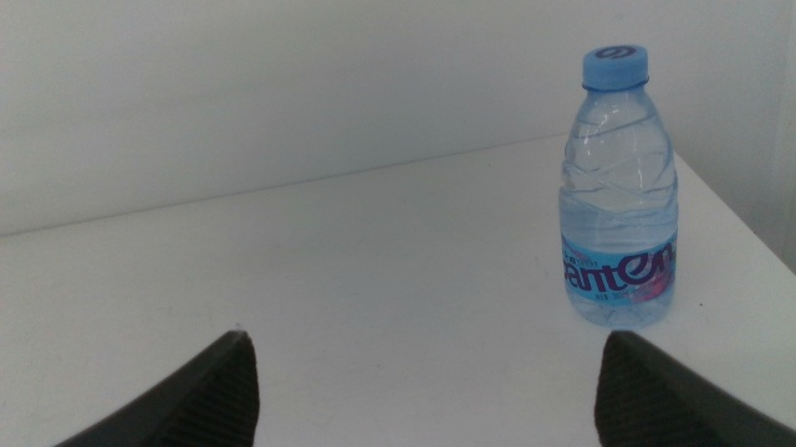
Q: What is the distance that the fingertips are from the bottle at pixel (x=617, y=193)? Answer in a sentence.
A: The gap is 0.22 meters.
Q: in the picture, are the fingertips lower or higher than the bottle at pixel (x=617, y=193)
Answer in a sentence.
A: In the picture, the fingertips appear lower than the bottle at pixel (x=617, y=193).
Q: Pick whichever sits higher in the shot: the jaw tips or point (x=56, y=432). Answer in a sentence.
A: In the shot, the jaw tips appear higher than point (x=56, y=432).
